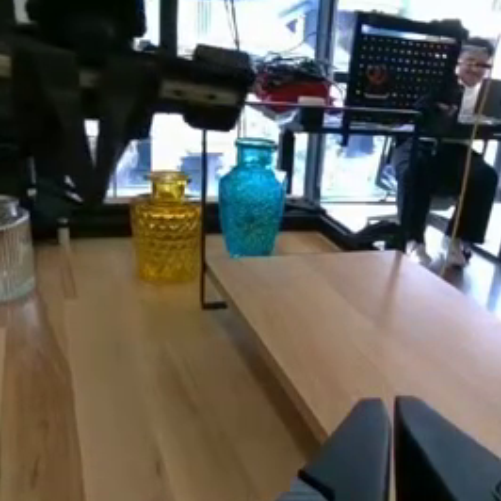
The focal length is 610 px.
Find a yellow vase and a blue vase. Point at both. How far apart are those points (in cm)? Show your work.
Yellow vase: pixel (166, 217), depth: about 58.9 cm
Blue vase: pixel (251, 187), depth: about 63.5 cm
Offset in the image plane: about 8.5 cm
Depth offset = 63.5 - 58.9 = 4.6 cm
Total distance = sqrt(offset in the image plane^2 + depth offset^2) = sqrt(8.5^2 + 4.6^2) = 9.7 cm
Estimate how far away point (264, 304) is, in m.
0.465
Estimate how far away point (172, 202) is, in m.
0.602
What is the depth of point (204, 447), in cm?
37.3
